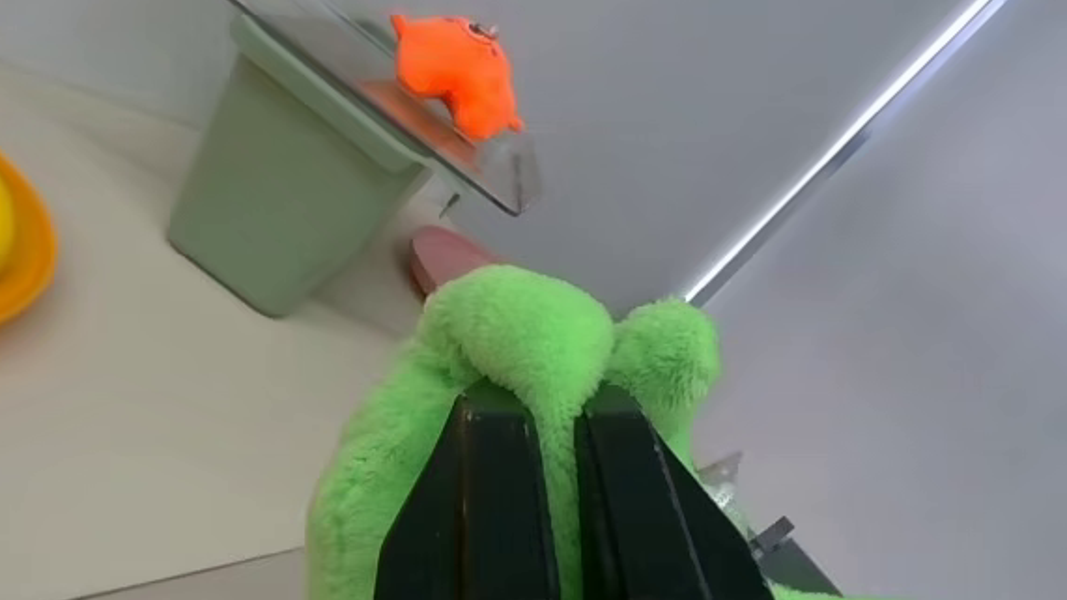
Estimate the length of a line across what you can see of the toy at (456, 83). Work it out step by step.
Actual size ≈ 8.8 cm
Edge pixels: (442, 18), (468, 137)
Size in pixels = √((468 - 442)² + (137 - 18)²) = 122 px
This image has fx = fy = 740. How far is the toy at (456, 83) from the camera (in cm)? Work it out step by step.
Distance from the camera = focal length · actual size / size in pixels = 740 · 8.8 / 122 = 53.4 cm
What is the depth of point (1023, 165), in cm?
94.0
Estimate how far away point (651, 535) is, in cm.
6.6
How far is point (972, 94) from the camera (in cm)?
97.9
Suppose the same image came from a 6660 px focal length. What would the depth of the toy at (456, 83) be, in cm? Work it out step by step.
Distance from the camera = focal length · actual size / size in pixels = 6660 · 8.8 / 122 = 480.4 cm
